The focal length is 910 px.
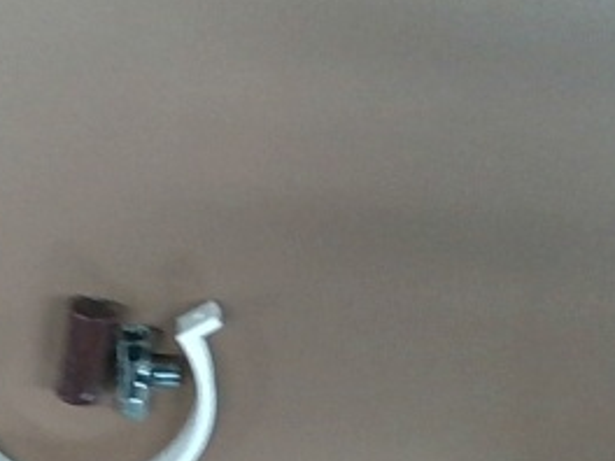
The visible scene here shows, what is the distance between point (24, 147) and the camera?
0.493 m

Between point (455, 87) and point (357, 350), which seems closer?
point (455, 87)

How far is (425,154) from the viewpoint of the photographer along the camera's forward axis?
54.1 centimetres

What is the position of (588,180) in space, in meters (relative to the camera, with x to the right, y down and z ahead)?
(0.162, -0.028, 0.566)

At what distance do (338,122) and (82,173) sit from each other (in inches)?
5.81

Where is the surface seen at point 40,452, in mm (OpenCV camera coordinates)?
(-172, 144, 561)

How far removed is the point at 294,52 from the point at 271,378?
7.98 inches

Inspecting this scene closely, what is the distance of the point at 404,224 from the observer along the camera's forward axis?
1.816 feet

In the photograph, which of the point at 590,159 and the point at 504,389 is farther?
the point at 504,389

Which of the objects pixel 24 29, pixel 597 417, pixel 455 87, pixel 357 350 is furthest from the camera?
pixel 597 417

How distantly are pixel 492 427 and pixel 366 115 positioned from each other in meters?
0.233

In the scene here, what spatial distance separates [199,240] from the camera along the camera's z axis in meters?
0.532

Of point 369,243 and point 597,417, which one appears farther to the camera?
point 597,417

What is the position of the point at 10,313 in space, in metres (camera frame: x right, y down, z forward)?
(-0.179, 0.050, 0.525)

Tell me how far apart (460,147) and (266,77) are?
12.0 centimetres

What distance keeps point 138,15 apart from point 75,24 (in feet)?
0.111

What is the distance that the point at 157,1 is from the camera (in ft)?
1.580

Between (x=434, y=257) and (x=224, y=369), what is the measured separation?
0.145 metres

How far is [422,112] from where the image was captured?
532 mm

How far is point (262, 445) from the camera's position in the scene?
1.933 ft

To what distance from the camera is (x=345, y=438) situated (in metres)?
0.599

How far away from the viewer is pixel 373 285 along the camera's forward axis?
1.848ft

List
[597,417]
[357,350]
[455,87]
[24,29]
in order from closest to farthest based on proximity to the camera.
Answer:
[24,29] < [455,87] < [357,350] < [597,417]
